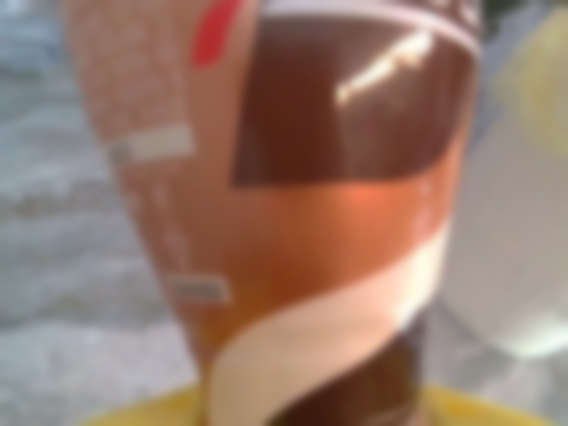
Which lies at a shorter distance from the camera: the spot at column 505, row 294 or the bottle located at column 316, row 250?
the bottle located at column 316, row 250
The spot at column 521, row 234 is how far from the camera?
about 39.0 cm
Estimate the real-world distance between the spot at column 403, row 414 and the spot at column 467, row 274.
about 41.7 cm
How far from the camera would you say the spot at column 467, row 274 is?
about 44.4 cm
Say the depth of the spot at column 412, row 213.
about 5.7 cm
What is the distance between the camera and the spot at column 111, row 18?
about 5.5 cm
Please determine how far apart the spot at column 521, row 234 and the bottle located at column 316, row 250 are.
about 39.3 cm
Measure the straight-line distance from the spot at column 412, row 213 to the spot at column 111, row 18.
about 4.3 cm
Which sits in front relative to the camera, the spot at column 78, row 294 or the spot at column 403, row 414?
the spot at column 403, row 414
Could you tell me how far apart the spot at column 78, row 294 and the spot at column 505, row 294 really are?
about 37.3 cm
